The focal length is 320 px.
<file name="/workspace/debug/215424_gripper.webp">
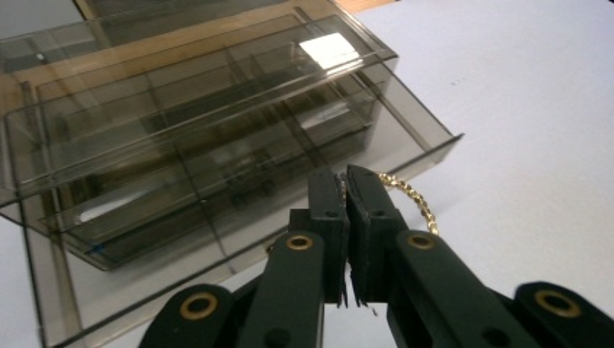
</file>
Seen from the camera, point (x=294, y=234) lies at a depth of 76 mm.
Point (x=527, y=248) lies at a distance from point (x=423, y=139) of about 140 mm.
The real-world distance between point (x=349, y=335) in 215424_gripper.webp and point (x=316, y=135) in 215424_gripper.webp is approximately 142 mm.
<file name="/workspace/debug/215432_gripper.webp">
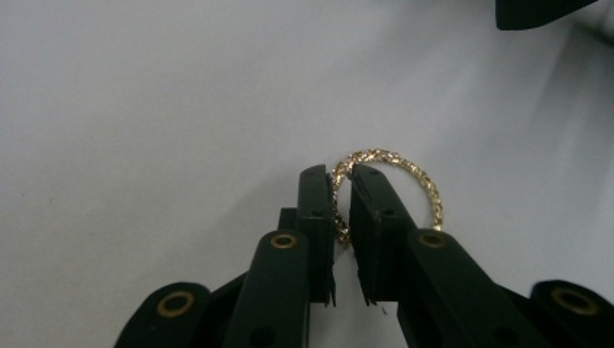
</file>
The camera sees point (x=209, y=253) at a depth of 102 mm.
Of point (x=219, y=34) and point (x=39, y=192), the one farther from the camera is point (x=219, y=34).
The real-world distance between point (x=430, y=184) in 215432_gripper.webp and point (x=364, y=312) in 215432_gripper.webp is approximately 54 mm.
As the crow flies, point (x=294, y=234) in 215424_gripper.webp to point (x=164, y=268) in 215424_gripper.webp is 192 mm.
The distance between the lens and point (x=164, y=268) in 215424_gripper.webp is 230 mm.
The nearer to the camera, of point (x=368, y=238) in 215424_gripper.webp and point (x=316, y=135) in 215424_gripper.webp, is point (x=368, y=238) in 215424_gripper.webp.
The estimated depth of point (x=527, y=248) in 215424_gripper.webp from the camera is 252 mm.
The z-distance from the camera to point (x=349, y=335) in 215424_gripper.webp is 213 mm.
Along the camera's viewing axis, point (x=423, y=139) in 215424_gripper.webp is 206 mm out.
